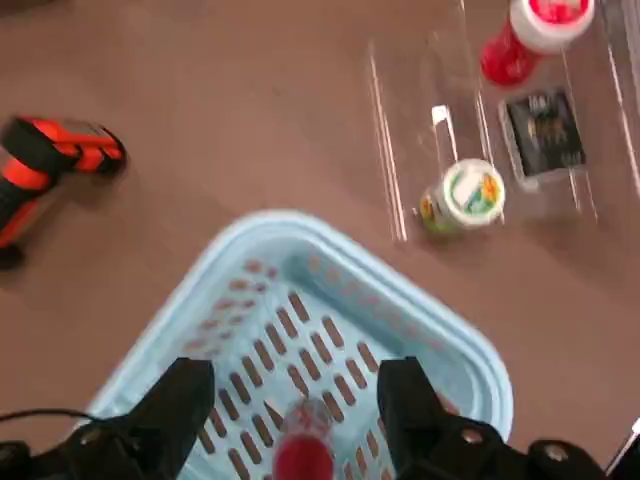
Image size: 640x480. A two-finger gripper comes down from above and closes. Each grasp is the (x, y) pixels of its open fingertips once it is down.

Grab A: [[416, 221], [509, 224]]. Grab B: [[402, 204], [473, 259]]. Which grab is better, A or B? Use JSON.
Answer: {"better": "A", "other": "slips"}

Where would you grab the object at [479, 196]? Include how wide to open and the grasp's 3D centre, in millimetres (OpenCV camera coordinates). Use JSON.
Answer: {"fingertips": [[439, 163], [486, 236]], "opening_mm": 80, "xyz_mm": [130, -41, 359]}

